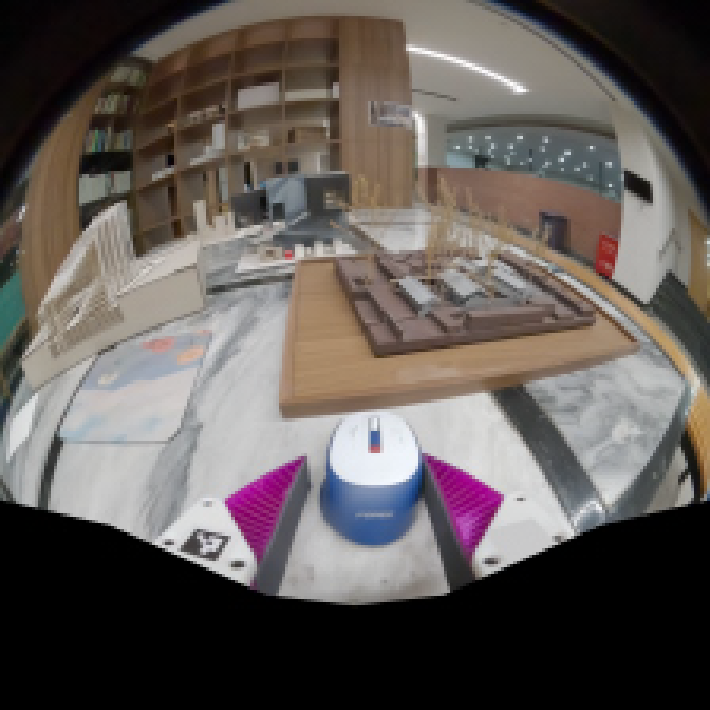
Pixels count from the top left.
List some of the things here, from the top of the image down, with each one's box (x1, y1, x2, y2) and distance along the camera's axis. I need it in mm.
black monitor: [307, 171, 352, 216], 518 mm
black monitor: [231, 190, 266, 228], 599 mm
white architectural model: [193, 200, 241, 244], 1256 mm
white architectural model: [235, 238, 355, 273], 620 mm
brown architectural model: [336, 250, 596, 355], 368 mm

